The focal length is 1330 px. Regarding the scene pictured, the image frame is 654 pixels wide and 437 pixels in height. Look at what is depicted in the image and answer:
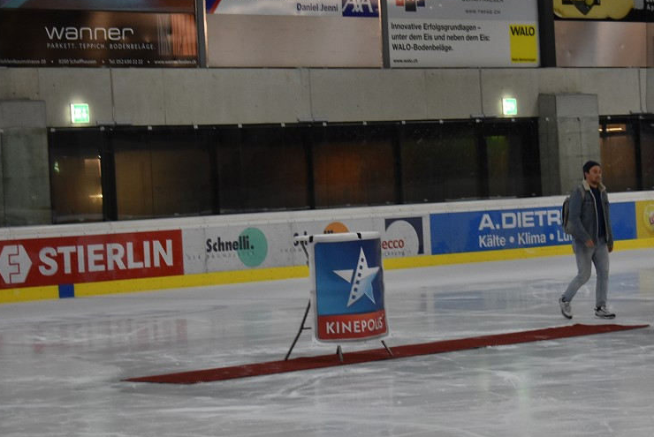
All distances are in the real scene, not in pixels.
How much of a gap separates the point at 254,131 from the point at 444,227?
4259 mm

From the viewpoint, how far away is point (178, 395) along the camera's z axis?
10.6 metres

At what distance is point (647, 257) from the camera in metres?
26.1

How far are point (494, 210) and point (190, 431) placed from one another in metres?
19.0

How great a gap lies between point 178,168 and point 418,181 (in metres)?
4.94

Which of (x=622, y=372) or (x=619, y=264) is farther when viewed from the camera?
(x=619, y=264)

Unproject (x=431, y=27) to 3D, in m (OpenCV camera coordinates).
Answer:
(2.32, -4.23, 29.48)

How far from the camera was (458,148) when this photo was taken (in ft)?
91.7

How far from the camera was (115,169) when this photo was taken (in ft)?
80.0

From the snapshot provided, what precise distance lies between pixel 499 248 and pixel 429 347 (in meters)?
14.4

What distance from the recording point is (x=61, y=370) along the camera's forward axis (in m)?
12.7

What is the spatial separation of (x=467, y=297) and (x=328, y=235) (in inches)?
279

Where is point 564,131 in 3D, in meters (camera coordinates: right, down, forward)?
(5.20, -1.92, 29.05)

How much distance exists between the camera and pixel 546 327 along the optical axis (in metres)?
14.7

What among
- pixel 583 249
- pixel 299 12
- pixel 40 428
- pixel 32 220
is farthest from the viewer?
pixel 299 12

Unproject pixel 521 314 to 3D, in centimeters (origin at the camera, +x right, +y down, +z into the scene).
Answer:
(239, 118, 1626)

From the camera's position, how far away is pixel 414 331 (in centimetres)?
1489

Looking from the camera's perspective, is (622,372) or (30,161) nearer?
(622,372)

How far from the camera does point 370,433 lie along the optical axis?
27.6 feet

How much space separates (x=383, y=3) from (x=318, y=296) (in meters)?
17.7

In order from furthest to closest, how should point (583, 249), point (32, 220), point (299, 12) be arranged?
point (299, 12)
point (32, 220)
point (583, 249)

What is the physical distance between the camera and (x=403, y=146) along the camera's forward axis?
27.4 m

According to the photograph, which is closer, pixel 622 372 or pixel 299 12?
pixel 622 372
